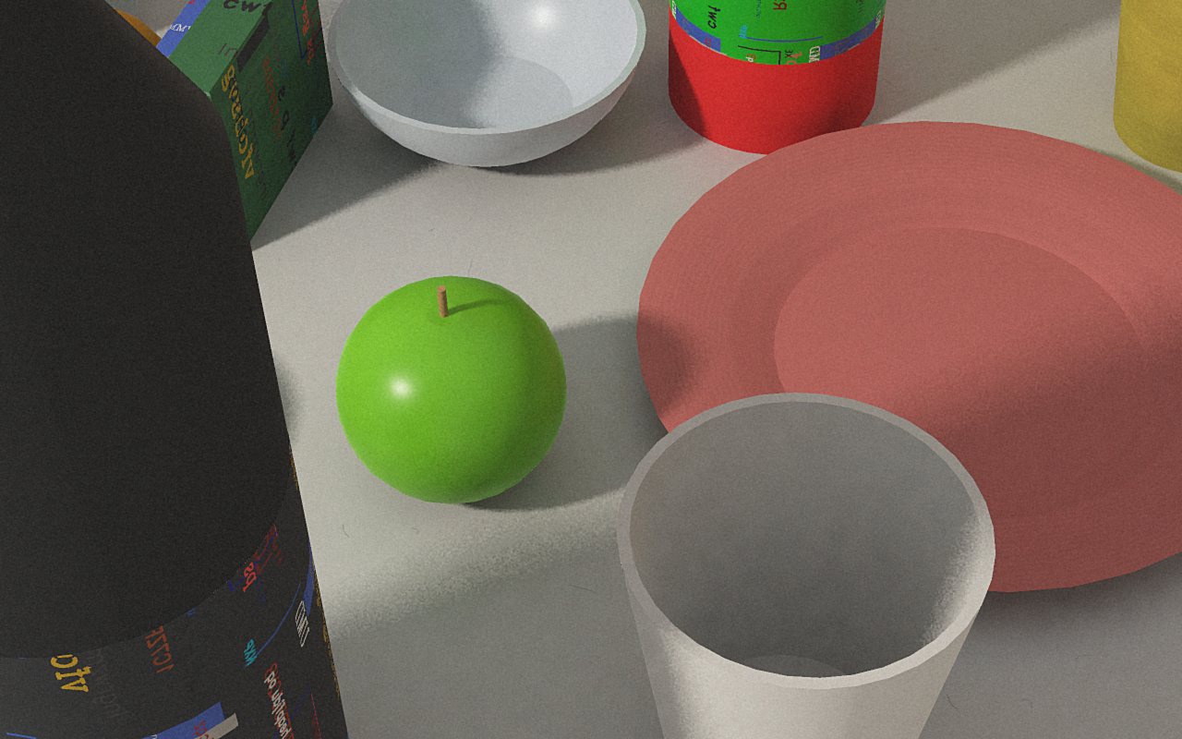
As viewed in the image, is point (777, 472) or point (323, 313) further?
point (323, 313)

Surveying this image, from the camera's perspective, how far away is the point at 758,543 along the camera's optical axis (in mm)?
518

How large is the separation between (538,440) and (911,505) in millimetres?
120

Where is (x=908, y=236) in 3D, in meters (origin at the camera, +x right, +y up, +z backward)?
(0.106, 0.045, -0.660)

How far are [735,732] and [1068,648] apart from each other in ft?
0.446

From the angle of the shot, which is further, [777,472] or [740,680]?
[777,472]

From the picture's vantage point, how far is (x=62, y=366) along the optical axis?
31.6 cm

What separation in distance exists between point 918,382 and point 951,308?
0.116 ft

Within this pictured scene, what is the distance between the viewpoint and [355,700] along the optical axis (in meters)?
0.542

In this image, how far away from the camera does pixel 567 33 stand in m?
0.724

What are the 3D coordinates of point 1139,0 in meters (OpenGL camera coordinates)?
(0.181, 0.121, -0.647)

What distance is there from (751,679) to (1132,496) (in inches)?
7.43

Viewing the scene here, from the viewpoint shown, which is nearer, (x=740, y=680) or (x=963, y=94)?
(x=740, y=680)

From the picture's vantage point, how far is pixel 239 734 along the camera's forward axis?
1.337 ft

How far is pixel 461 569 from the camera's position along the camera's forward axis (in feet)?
1.878

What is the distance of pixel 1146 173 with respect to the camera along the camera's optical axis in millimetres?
686

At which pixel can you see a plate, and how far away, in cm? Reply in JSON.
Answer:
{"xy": [952, 321], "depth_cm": 63.2}

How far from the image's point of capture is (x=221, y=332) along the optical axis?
34.4 cm
